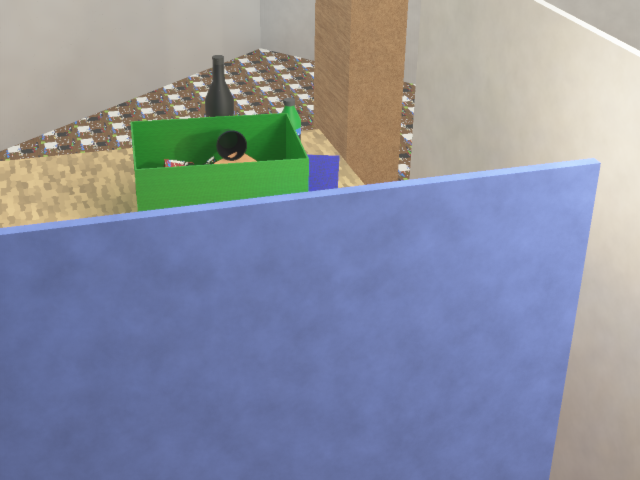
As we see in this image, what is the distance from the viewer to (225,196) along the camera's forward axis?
91.52 inches

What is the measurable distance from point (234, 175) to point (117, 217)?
965 millimetres

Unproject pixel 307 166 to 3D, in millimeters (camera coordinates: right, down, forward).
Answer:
(-29, -172, 2330)

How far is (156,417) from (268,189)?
92.3 cm

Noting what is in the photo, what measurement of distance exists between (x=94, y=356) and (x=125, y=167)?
4.314ft

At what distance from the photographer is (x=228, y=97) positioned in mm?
2591

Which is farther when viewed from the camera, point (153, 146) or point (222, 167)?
point (153, 146)

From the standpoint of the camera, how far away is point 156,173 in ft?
7.427

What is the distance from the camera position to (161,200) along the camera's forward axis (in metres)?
2.297

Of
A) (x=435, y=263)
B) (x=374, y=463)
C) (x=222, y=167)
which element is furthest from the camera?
(x=222, y=167)

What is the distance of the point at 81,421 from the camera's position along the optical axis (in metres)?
1.472

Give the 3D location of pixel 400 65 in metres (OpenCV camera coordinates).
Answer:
(0.328, -0.712, 4.070)

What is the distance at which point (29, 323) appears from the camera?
137.2cm

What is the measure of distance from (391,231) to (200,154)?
47.03 inches

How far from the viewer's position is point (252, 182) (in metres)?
2.321

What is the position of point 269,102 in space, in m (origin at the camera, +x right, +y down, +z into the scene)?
(-0.285, -0.775, 5.621)

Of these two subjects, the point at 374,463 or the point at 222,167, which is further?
the point at 222,167

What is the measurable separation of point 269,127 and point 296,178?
0.297 meters

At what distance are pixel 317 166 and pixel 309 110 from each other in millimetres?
2869

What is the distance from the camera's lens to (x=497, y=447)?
1762 millimetres

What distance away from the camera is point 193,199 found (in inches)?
91.03

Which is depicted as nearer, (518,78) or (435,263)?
(435,263)

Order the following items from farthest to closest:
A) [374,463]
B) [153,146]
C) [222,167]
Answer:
[153,146] → [222,167] → [374,463]
